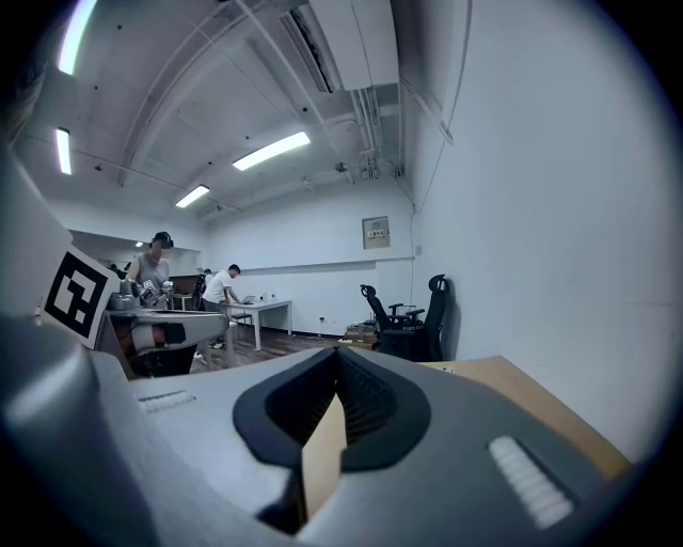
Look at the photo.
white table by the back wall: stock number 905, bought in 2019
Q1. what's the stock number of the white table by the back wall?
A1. the white table's stock number is 905.

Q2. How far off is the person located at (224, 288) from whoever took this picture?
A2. 2.48 m

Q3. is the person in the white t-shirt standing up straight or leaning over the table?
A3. they're leaning over the table.

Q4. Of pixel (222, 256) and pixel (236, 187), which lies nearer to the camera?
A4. Pixel (236, 187)

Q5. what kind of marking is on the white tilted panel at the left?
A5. it has a black and white square marker, like a blocky qr-style tag.

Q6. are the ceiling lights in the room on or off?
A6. they're on

